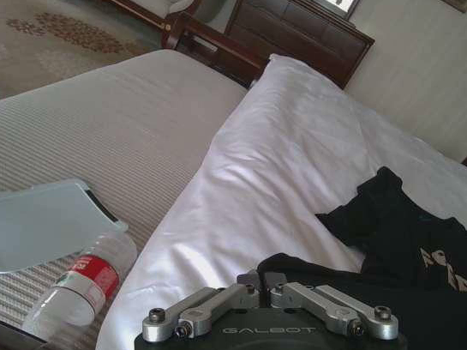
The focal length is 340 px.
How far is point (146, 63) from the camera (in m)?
1.224
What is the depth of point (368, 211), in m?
0.575
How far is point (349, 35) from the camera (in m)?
2.764
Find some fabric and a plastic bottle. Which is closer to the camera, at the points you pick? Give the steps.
Fabric: pixel (106, 126), depth ≈ 78.5 cm
Plastic bottle: pixel (72, 304), depth ≈ 37.7 cm
Depths: 37.7 < 78.5
Answer: plastic bottle
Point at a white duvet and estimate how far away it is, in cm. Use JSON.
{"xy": [289, 158], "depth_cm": 65.1}
